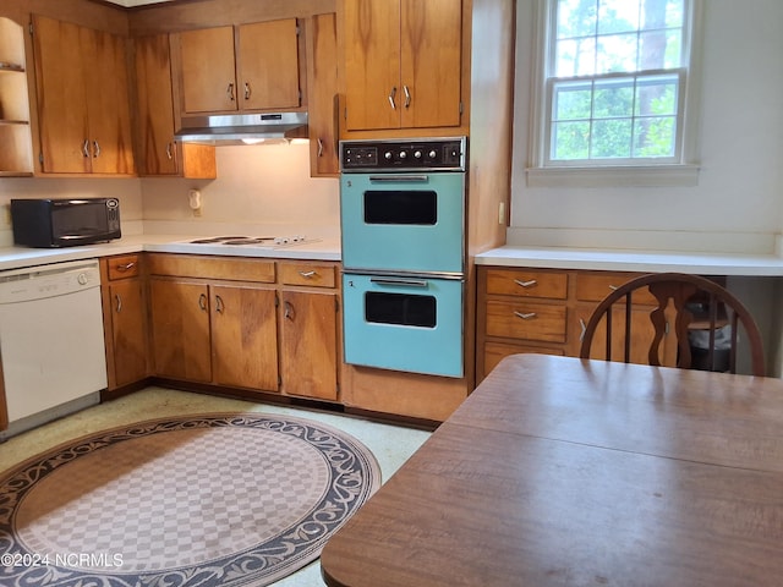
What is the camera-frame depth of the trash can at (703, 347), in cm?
293.9
